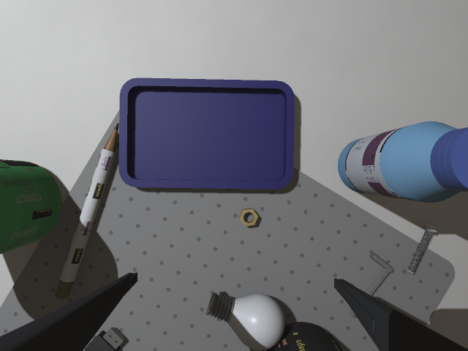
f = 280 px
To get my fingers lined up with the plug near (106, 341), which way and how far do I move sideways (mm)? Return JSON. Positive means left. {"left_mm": 101}
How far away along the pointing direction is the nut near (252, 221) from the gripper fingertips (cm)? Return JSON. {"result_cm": 8.0}
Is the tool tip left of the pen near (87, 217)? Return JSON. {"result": false}
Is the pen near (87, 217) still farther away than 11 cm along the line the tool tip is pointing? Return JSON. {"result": false}
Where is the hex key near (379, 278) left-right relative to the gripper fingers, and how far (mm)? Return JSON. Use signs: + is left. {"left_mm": -115}
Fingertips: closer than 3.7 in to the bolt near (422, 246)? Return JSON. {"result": false}
